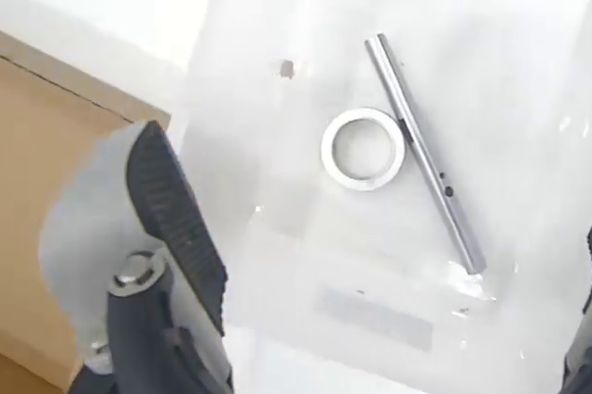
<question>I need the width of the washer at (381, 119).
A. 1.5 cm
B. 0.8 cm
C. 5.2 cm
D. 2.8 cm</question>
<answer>C.</answer>
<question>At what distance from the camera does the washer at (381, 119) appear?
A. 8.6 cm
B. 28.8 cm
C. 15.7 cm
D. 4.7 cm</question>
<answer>B.</answer>
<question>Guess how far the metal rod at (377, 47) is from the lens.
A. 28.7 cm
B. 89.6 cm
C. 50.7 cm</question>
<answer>A.</answer>
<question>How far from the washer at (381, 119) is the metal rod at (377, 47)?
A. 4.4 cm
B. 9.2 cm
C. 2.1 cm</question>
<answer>A.</answer>
